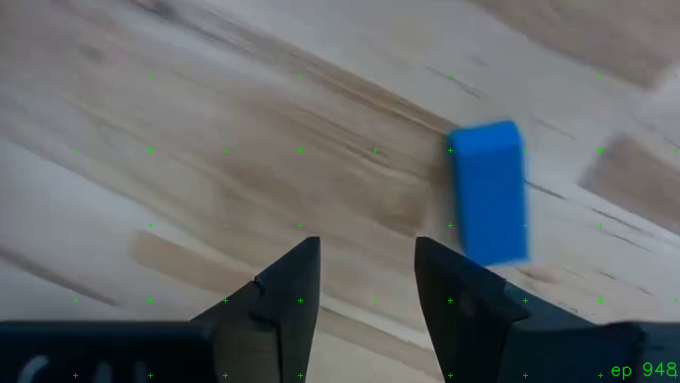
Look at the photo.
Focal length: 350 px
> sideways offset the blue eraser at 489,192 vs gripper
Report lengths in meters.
right 0.041
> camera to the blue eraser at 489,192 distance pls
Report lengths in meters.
0.120
